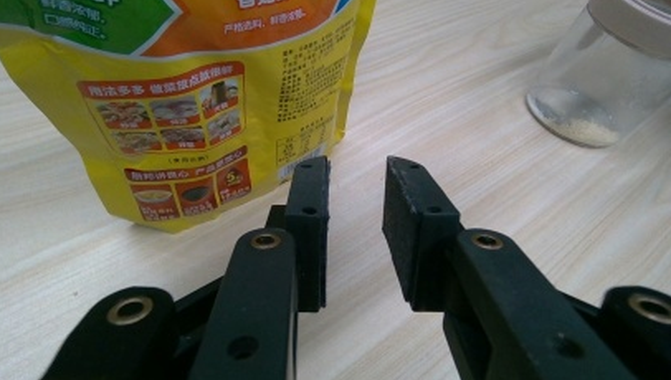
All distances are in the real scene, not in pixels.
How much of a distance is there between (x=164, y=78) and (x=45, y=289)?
0.398 ft

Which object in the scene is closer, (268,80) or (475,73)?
(268,80)

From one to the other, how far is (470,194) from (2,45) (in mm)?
223

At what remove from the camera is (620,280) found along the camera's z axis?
0.677 ft

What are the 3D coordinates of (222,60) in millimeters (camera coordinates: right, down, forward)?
(-37, -43, 118)

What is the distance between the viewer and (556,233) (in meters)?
0.219

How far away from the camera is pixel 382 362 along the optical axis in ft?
0.535

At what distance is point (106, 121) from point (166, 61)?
0.111 feet

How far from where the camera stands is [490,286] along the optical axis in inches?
2.43

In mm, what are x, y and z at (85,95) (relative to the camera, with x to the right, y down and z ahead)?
(-78, -29, 110)

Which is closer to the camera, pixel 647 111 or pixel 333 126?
pixel 333 126

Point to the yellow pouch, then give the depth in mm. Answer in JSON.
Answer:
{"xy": [223, 96], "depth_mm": 131}

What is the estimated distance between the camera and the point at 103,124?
0.122 meters

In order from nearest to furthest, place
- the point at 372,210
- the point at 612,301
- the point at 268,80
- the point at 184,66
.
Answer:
the point at 612,301 → the point at 184,66 → the point at 268,80 → the point at 372,210

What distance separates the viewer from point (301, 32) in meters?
0.125

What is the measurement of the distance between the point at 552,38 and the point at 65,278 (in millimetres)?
445

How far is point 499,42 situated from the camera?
1.129ft

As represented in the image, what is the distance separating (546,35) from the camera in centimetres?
36.5
